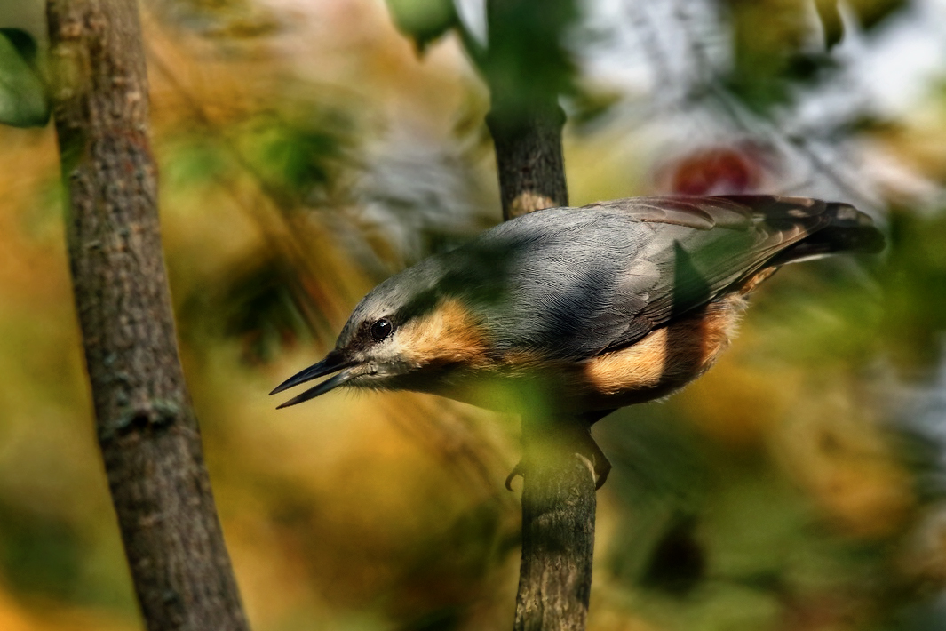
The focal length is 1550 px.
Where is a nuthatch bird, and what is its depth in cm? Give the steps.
Pixel: (579, 304)
Edges: (274, 391), (875, 230)
Apparent size = √((875 − 274)² + (391 − 230)²) = 622 px
True size ≈ 13.5 cm
Depth = focal length × true size ÷ apparent size = 1550 × 13.5 ÷ 622 = 33.6 cm
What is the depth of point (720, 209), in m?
0.362
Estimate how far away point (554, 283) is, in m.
0.341
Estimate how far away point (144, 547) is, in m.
0.228
